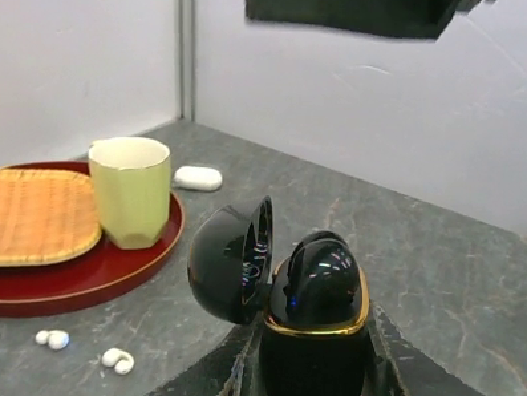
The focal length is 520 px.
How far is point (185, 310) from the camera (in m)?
0.539
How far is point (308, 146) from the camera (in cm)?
91.7
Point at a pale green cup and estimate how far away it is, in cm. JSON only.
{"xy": [132, 190], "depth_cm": 54.6}
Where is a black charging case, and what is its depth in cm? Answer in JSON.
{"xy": [313, 372], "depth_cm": 12.1}
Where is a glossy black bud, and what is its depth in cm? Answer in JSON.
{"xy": [317, 277], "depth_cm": 12.1}
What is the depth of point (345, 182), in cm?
83.2
